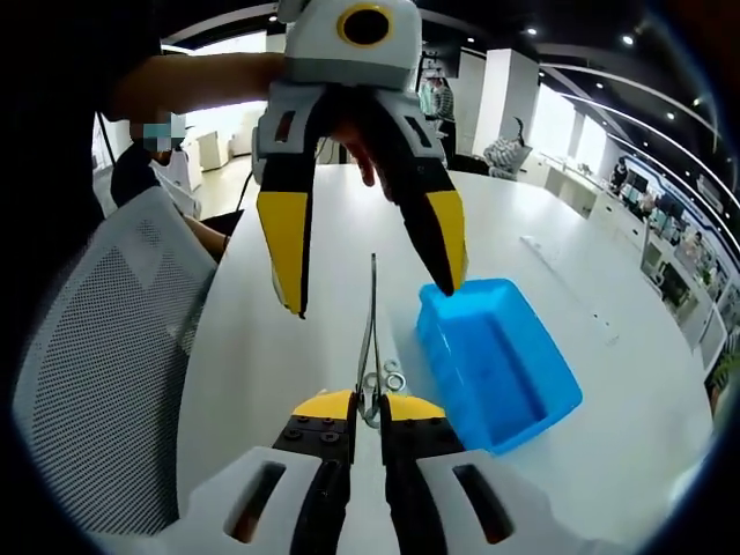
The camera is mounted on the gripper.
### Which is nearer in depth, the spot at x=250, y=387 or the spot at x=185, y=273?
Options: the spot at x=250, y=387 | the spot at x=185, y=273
the spot at x=250, y=387

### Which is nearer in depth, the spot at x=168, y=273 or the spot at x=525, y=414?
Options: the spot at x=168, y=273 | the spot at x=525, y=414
the spot at x=525, y=414

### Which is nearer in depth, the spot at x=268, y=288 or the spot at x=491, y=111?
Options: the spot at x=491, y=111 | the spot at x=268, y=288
the spot at x=268, y=288

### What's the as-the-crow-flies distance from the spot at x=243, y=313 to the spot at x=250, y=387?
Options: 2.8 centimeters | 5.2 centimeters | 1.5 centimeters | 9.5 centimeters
9.5 centimeters

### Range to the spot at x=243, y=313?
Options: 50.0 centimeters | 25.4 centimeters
25.4 centimeters

